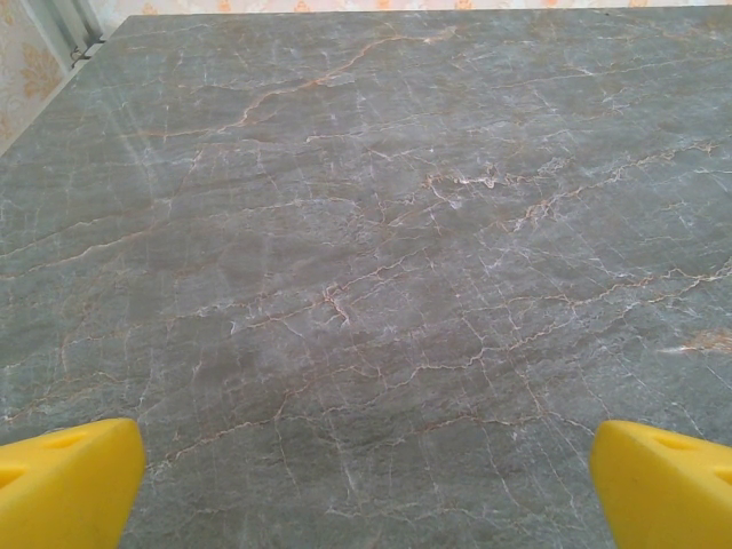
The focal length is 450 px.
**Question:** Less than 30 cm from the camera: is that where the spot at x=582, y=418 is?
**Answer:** Yes.

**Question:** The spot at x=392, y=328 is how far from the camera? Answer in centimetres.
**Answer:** Approx. 19.0 cm.

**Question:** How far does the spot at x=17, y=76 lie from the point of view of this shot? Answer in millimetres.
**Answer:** Approx. 374 mm.

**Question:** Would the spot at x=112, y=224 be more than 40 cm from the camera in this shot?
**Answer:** No.

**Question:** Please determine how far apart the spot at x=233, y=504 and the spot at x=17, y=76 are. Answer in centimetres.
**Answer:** Approx. 41.1 cm.

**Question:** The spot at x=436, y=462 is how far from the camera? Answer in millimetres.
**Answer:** Approx. 156 mm.

